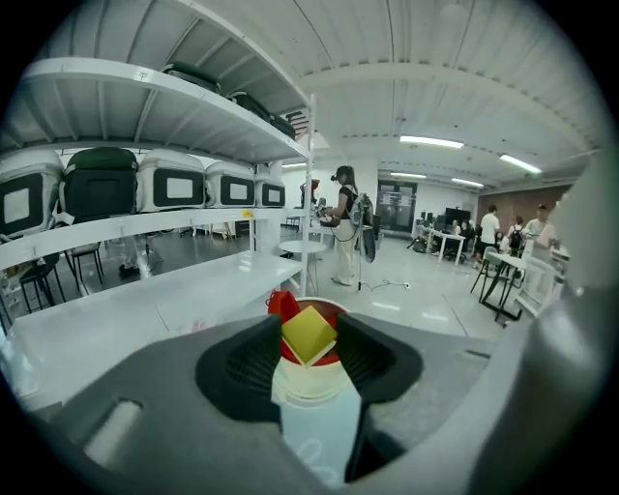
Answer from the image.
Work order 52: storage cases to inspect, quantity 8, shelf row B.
How far into the scene is the point at (333, 127), counting from the camera? I need it in m.
Answer:
2.56 m
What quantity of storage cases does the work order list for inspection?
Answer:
The work order lists 8 storage cases.
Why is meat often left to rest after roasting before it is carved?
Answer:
Resting helps the meat keep more of its juices when it is cut.
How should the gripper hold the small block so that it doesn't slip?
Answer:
Squeeze gently on opposite sides.
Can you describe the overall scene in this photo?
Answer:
A gripper holds a yellowish block in the foreground of a bright, white indoor workspace. Metal shelves with a row of bulky cases stand on the left, and a person wearing a headset stands near the middle. More people, tables and stools can be seen on the right under long ceiling lights.
